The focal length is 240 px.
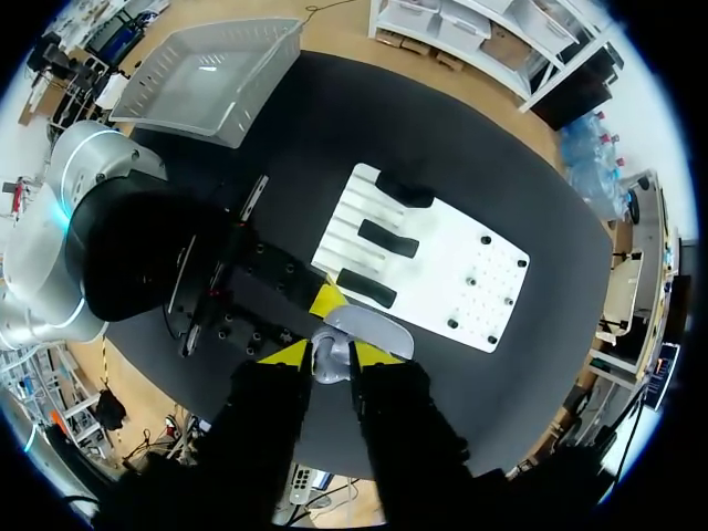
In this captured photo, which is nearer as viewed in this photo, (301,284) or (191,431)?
(301,284)

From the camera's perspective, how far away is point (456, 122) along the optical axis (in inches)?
11.09

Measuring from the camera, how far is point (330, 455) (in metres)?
0.289

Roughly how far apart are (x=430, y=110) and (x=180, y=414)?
2046 millimetres

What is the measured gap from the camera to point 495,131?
280mm

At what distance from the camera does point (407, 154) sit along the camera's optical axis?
0.930ft

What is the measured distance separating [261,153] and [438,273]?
0.934 feet

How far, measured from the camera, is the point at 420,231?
10.93 inches

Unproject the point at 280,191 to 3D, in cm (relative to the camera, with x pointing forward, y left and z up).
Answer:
(28.7, 7.6, 8.5)

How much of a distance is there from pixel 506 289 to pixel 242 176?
0.406 metres

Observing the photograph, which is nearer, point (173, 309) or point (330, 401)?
point (173, 309)

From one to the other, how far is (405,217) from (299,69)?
11.71 inches

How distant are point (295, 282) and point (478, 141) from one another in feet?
1.129

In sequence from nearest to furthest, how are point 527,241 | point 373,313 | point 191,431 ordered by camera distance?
1. point 373,313
2. point 527,241
3. point 191,431

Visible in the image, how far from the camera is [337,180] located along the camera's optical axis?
11.24 inches

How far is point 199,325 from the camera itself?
0.409ft

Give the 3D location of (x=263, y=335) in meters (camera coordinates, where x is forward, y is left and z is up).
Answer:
(0.128, 0.045, -0.046)

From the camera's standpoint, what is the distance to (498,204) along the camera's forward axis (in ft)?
0.920

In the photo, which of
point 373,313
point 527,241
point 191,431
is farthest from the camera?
point 191,431

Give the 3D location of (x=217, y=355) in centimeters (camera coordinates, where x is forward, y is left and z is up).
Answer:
(29.0, 18.0, -14.4)

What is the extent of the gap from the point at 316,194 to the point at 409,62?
1449mm

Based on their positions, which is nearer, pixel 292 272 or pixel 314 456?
pixel 292 272

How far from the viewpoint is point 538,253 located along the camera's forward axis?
0.279m
